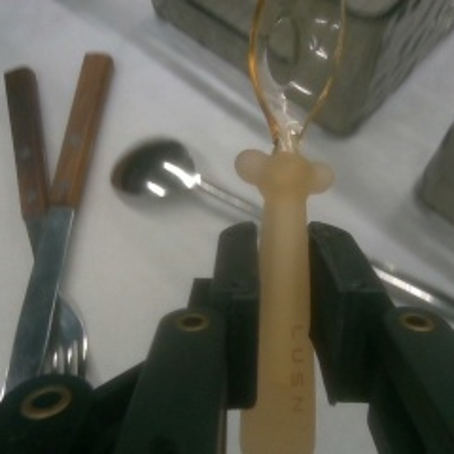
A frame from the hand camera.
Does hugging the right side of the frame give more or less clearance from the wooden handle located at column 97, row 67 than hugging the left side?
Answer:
More
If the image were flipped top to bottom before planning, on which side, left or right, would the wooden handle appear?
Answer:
Left
